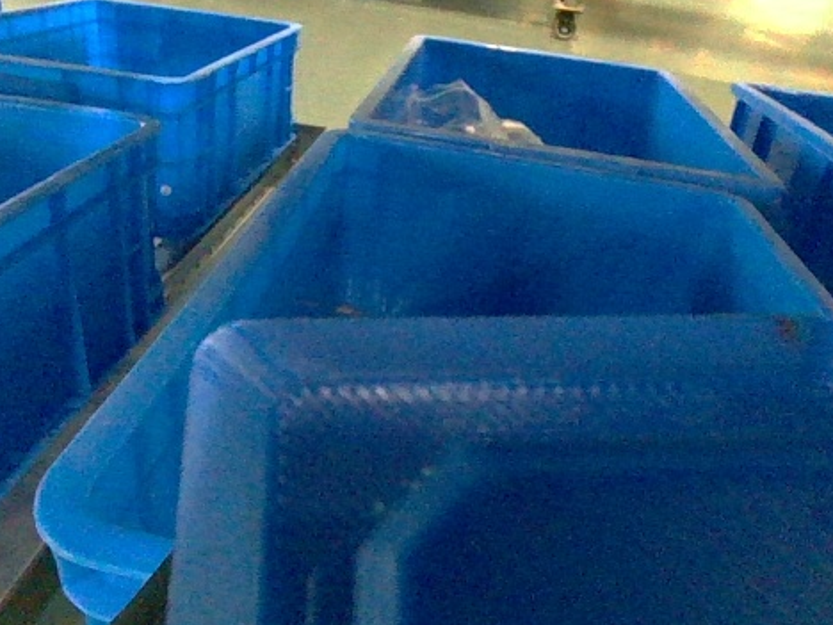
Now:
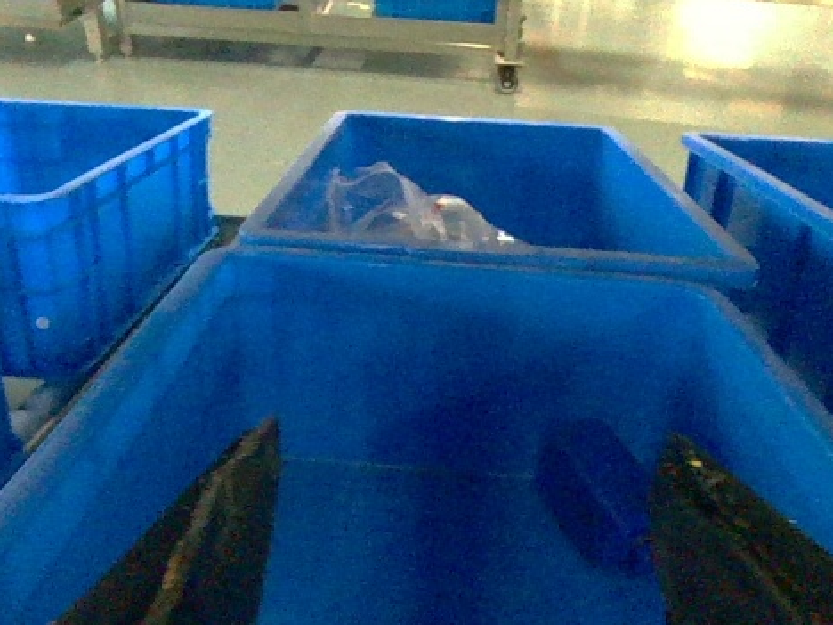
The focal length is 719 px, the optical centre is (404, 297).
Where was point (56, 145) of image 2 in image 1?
[156, 45]
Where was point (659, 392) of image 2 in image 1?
[688, 280]
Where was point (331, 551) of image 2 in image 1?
hidden
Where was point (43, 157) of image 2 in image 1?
[143, 56]
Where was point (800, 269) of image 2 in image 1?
[822, 202]
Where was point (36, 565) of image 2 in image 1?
[245, 308]
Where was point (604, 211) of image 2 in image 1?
[652, 144]
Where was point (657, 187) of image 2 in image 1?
[704, 121]
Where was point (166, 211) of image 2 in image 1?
[260, 110]
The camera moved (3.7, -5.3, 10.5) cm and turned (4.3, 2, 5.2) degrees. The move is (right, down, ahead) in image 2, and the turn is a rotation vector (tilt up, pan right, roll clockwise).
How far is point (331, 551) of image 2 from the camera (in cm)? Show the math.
In image 1: hidden, so can't triangulate
Depth ~ 44.5 cm
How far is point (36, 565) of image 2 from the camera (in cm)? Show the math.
In image 1: (245, 308)
Lens distortion: small
Without the rotation = (245, 308) rotated by (-4.3, -2, -5.2) degrees = (222, 378)
Shift in y = 378 - 565 = -187 px
Pixels from centre = 378 - 297 = 81 px
Depth = (focal length * move down - pixels from centre * move ahead) / shift = (719 * (-5.3) - 81 * 10.5) / (-187) = (-3810.7 - 850.5) / (-187) = -4661.2 / (-187) = 24.9 cm
